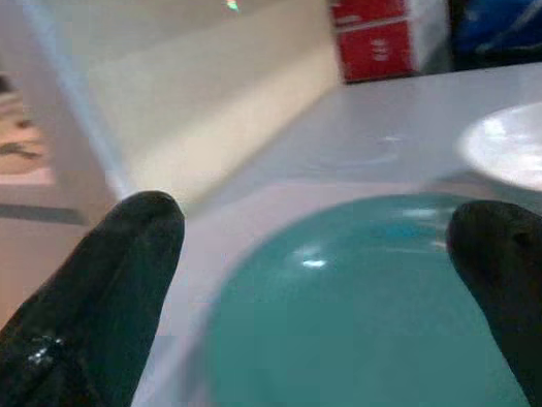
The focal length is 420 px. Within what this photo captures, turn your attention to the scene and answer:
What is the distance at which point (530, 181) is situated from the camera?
31.6 cm

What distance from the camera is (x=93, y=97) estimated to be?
40.4cm

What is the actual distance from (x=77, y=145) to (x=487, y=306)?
16.22 inches

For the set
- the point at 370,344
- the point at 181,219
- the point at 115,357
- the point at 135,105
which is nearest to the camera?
the point at 115,357

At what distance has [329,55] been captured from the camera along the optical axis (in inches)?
31.53

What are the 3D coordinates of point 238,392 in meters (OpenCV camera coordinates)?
(-0.016, 0.098, 0.224)

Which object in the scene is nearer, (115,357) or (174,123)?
(115,357)

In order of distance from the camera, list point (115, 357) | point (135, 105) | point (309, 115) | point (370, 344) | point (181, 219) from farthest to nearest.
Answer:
point (309, 115) → point (135, 105) → point (370, 344) → point (181, 219) → point (115, 357)

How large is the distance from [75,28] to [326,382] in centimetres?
36.7

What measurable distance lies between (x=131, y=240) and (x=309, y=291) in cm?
23.0

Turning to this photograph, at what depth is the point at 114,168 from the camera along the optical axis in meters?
0.42

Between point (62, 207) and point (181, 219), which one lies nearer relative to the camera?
point (181, 219)

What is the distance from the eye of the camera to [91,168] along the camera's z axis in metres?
0.43

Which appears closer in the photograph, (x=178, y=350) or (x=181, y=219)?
(x=181, y=219)

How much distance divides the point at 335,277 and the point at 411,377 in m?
0.09

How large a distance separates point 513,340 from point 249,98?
554 millimetres

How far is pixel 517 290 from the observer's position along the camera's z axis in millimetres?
74

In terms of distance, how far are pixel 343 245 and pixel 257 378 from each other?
0.393ft

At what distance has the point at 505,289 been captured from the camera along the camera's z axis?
0.256 feet

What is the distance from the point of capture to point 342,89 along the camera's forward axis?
79.4cm

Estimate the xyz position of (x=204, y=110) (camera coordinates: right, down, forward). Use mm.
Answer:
(-82, -118, 525)

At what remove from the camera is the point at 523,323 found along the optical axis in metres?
0.07

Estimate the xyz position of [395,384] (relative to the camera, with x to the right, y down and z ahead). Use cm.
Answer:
(6.4, 9.3, 21.7)
